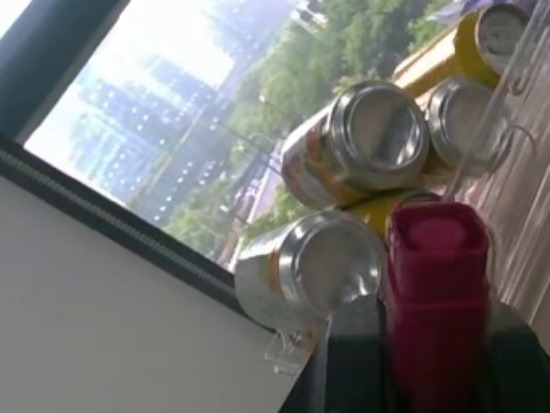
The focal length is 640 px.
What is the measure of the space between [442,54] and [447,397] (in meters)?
0.370

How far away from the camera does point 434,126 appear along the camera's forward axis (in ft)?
1.154

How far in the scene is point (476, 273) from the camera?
65 mm

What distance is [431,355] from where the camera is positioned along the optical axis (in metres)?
0.067

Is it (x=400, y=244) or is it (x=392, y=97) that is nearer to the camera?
(x=400, y=244)

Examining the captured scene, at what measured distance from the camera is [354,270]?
1.017ft

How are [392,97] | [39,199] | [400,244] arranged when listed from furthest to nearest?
[39,199] → [392,97] → [400,244]

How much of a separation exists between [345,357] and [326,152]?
284 millimetres

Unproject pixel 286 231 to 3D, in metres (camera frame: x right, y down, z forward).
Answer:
(0.006, 0.013, 0.326)

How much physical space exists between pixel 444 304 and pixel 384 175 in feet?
0.904

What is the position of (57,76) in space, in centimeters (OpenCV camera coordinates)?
(-20.9, -12.5, 65.8)

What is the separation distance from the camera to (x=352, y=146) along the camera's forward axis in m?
0.339

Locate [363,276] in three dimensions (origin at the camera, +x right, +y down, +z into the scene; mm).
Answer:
(44, 35, 311)

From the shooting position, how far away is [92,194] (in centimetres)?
66.3

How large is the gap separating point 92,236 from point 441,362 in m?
0.628

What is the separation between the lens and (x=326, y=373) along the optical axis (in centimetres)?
6.9

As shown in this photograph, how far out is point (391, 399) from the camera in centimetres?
6.6

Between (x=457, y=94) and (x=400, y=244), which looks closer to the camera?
(x=400, y=244)

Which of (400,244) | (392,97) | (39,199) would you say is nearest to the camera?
(400,244)

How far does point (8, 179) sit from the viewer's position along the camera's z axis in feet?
2.048

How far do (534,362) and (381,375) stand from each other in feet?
0.057

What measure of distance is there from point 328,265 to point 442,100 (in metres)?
0.120
